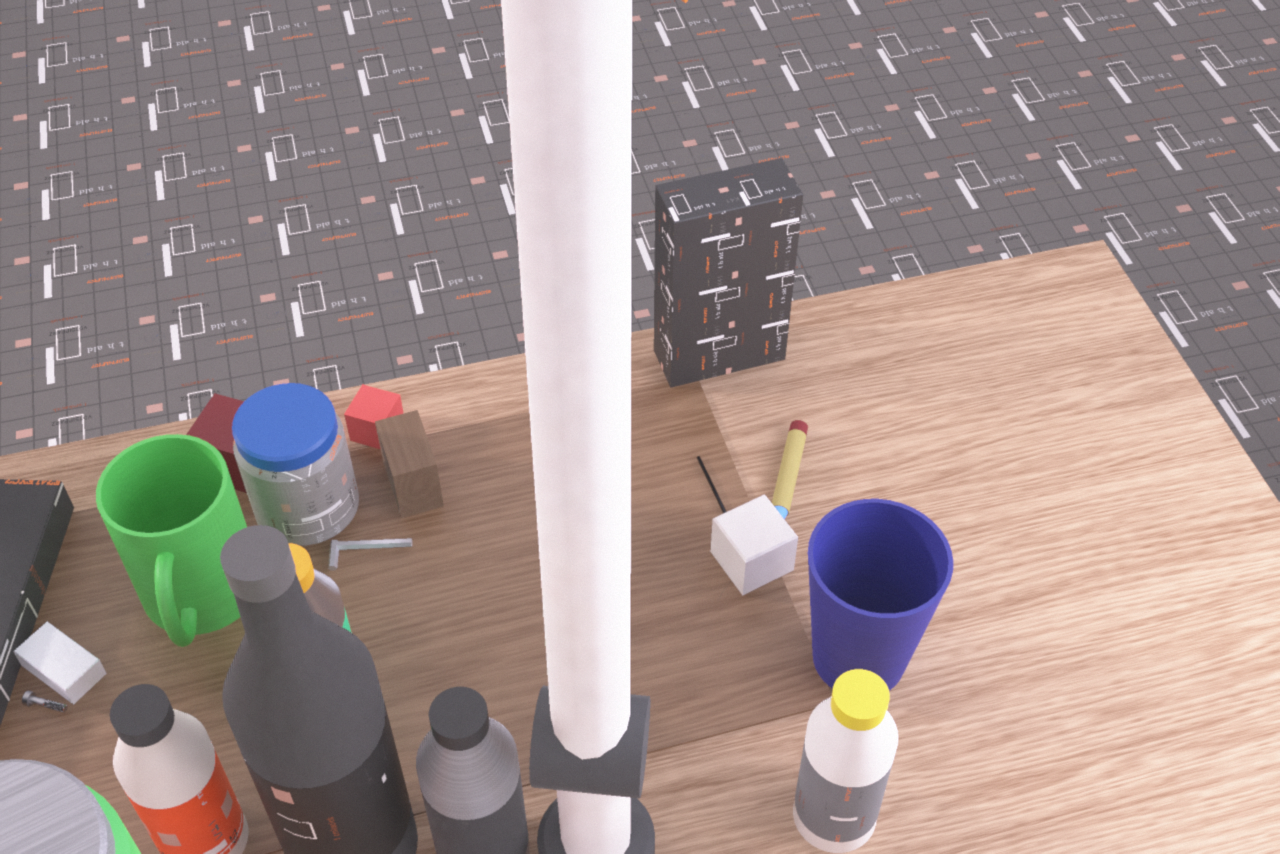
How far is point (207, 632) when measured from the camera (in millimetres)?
995

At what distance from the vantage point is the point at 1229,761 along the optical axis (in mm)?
939

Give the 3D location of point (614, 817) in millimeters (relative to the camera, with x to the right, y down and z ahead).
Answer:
(-14, 210, 818)

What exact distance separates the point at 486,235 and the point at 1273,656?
5.300 ft

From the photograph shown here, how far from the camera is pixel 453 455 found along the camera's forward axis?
1090 mm

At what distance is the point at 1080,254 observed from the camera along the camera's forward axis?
48.26 inches

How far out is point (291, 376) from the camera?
2.205 m

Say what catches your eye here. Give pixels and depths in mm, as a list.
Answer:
- mug (183,555): 930 mm
- bottle (471,779): 789 mm

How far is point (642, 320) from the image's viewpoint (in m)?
2.276

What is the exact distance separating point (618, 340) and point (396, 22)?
7.685 ft

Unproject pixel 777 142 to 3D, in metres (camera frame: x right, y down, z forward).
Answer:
(0.229, -0.475, 2.538)

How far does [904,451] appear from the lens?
1.096 meters

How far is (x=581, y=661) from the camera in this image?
0.697 meters

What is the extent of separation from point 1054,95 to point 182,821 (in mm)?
2176

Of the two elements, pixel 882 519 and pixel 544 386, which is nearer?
pixel 544 386

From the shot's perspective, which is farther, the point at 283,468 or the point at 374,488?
the point at 374,488

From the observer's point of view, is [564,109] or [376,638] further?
[376,638]

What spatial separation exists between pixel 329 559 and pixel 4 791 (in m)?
0.489
